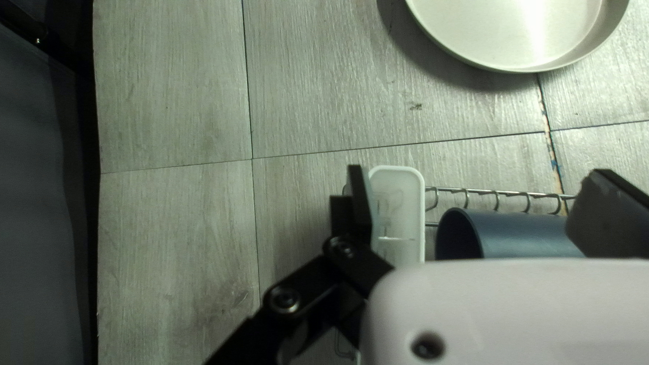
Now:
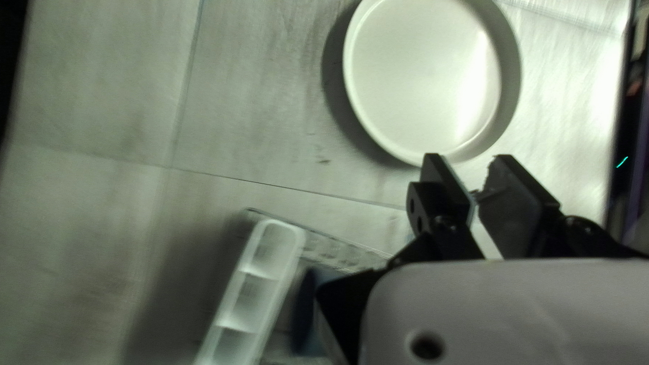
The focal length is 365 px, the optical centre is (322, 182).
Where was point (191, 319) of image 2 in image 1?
hidden
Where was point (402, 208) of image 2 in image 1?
[529, 132]
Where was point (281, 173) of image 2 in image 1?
[371, 132]
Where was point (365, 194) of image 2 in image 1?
[475, 130]
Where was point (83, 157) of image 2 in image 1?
[169, 170]
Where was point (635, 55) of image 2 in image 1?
out of view
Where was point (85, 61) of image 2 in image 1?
[150, 78]
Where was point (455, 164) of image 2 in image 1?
[576, 65]
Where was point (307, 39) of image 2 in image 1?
out of view
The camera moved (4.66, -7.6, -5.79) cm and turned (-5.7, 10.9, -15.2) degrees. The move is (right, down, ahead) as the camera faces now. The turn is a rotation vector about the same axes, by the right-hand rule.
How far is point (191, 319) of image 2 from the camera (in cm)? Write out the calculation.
Same point in image 1: hidden, so can't triangulate
Depth by eye ≈ 42.8 cm
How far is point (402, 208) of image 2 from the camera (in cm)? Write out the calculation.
Same point in image 1: (529, 132)
Lens distortion: small
With the camera's turn undone = (529, 132) rotated by (5.7, -10.9, 15.2) degrees = (457, 144)
Parallax in y = 144 − 208 = -64 px
Pixels from centre = 144 − 182 = -38 px
Depth = (focal length × move down − pixels from centre × move ahead) ÷ parallax = (365 × (-7.6) − (-38) × (-5.79)) ÷ (-64) = (-2774 − 220.02) ÷ (-64) = -2994.02 ÷ (-64) = 46.8 cm
